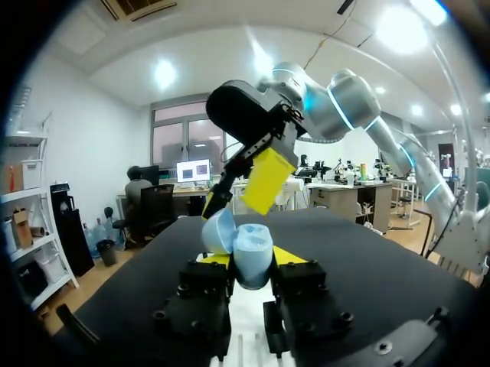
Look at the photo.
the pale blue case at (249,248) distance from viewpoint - 95 millimeters
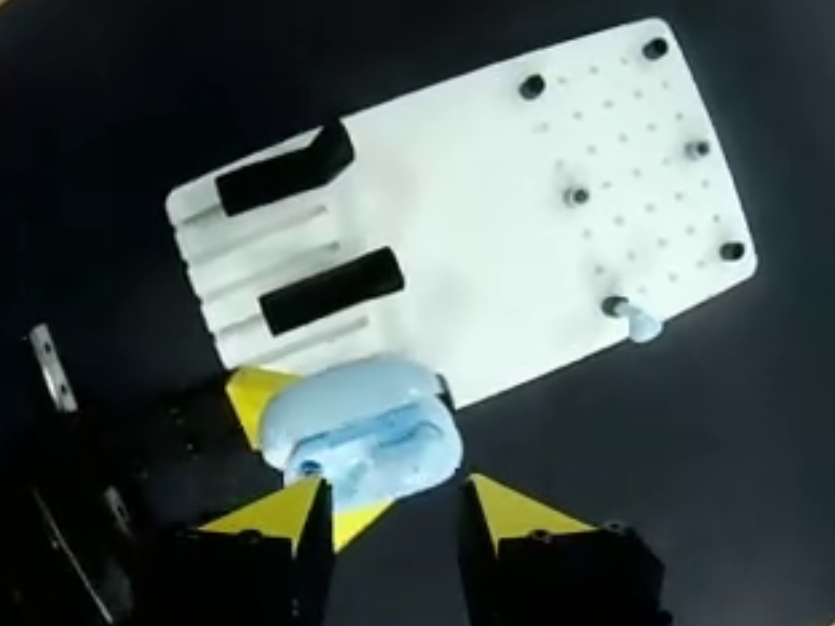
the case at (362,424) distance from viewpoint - 144 millimeters
